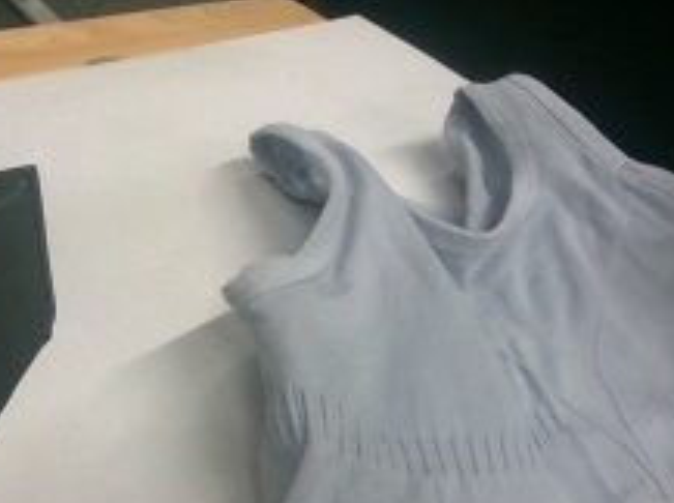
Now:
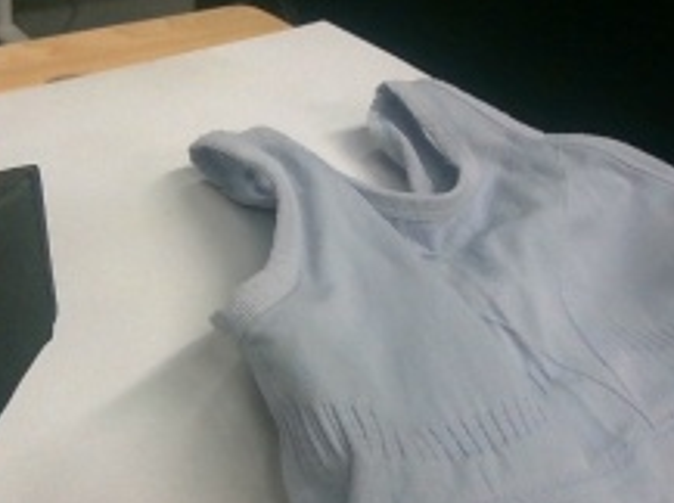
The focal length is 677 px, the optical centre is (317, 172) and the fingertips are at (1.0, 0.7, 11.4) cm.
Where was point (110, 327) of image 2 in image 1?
[146, 302]
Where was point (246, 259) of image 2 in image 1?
[283, 249]
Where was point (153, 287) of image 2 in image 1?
[193, 268]
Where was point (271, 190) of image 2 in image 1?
[323, 188]
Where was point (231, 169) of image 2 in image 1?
[289, 163]
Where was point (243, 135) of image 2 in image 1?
[307, 131]
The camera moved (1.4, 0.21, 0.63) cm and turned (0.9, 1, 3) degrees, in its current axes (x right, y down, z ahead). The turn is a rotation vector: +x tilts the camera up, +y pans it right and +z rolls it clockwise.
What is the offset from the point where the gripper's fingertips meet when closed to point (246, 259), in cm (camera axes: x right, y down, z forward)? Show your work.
In image 1: (283, 249)
Lens distortion: small
Without the rotation = (283, 249) rotated by (-0.9, -1, -3) degrees = (275, 262)
Shift in x = 275 − 246 = 29 px
Pixels from centre = 275 − 317 = -42 px
Depth = (focal length × move right − pixels from centre × move ahead) ÷ shift = (677 × 1.4 − (-42) × 0.63) ÷ 29 = (947.8 − (-26.46)) ÷ 29 = 974.26 ÷ 29 = 33.6 cm
Right of the camera = (x − centre x) × depth ÷ focal length = (246 − 317) × 33.6 ÷ 677 = -3.5 cm
Down from the camera = (y − centre y) × depth ÷ focal length = (259 − 172) × 33.6 ÷ 677 = 4.3 cm
From the fingertips = (right, down, depth) − fingertips = (-3.5, 4.3, 33.6) − (1.0, 0.7, 11.4) = (-4.5, 3.6, 22.2) cm
Between the fingers? no
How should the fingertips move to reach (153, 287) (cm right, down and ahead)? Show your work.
In image 1: (193, 268)
Lens distortion: small
Without the rotation = (193, 268) rotated by (-0.9, -1, -3) degrees = (186, 286)
Shift in x = 186 − 153 = 33 px
Pixels from centre = 186 − 317 = -131 px
Depth = (focal length × move right − pixels from centre × move ahead) ÷ shift = (677 × 1.4 − (-131) × 0.63) ÷ 33 = (947.8 − (-82.53)) ÷ 33 = 1030.33 ÷ 33 = 31.2 cm
Right of the camera = (x − centre x) × depth ÷ focal length = (153 − 317) × 31.2 ÷ 677 = -7.6 cm
Down from the camera = (y − centre y) × depth ÷ focal length = (287 − 172) × 31.2 ÷ 677 = 5.3 cm
From the fingertips = (right, down, depth) − fingertips = (-7.6, 5.3, 31.2) − (1.0, 0.7, 11.4) = (-8.6, 4.6, 19.8) cm
Between the fingers? no
